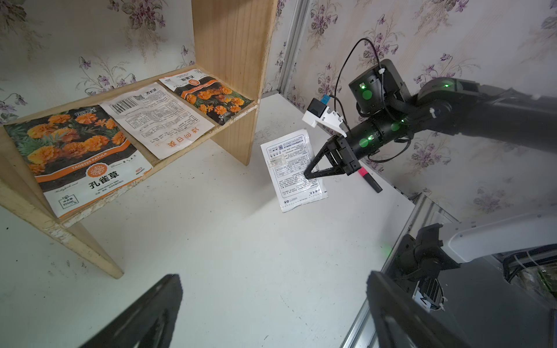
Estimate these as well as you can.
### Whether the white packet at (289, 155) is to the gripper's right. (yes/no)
Yes

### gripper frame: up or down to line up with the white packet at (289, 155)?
Down

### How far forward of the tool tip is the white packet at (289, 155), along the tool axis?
0.319 m

